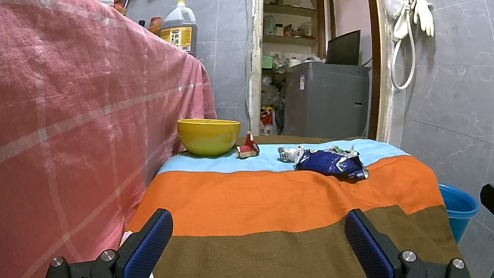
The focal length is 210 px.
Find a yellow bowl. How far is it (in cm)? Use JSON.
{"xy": [209, 137], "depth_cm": 38.9}
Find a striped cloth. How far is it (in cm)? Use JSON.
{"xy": [289, 262], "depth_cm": 16.0}
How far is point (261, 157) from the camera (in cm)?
42.4
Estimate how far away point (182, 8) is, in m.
0.604
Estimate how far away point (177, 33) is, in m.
0.601
